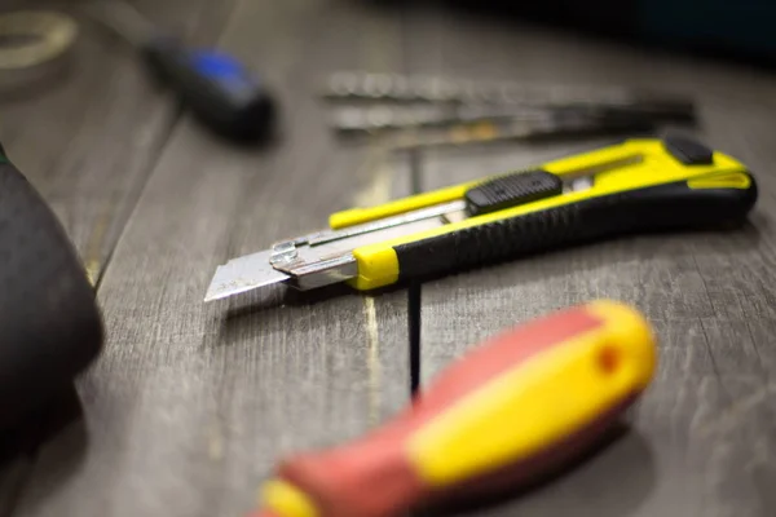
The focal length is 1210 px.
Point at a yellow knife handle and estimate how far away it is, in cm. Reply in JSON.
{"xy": [560, 212], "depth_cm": 35.5}
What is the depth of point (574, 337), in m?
0.286
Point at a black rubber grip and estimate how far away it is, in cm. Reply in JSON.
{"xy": [574, 225], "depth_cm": 35.8}
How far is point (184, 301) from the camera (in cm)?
35.6
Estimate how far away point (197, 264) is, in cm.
37.2
